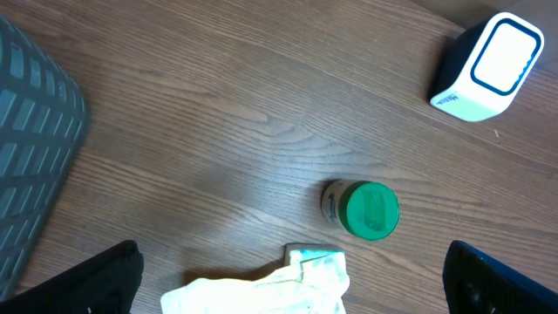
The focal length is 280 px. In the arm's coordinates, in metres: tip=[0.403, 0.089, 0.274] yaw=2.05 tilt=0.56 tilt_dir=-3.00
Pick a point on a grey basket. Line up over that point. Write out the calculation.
Grey basket: pixel (44, 109)
Where the gripper would land: (234, 198)
Gap right in the image: about -0.159 m
Gap up in the image: about 0.078 m
Image right, in the arm's axes = (cos(yaw), sin(yaw)) = (cos(2.05), sin(2.05)) = (-0.461, 0.887)
Image up, in the arm's axes = (-sin(yaw), cos(yaw)) = (-0.887, -0.461)
Move = gap right * image right + gap up * image up = -0.159 * (-0.461, 0.887) + 0.078 * (-0.887, -0.461) = (0.004, -0.177) m
New position = tip + move = (0.403, 0.089) + (0.004, -0.177) = (0.407, -0.088) m
Length of the move = sqrt(0.004^2 + (-0.177)^2) = 0.177 m
Lined up to begin with (within 0.02 m)? 0.177 >= 0.02, so no
